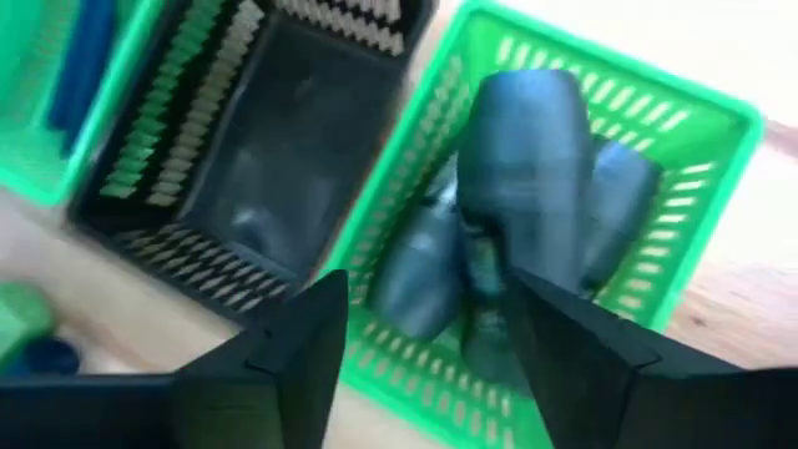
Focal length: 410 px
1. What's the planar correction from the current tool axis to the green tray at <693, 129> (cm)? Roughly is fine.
right: 10, up: 4
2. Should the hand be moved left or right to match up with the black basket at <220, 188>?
left
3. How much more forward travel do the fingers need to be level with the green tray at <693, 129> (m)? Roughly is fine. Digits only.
0.05
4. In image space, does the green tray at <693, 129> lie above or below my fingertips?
above
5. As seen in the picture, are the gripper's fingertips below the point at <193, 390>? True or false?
false
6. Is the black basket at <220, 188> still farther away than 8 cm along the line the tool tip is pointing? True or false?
true
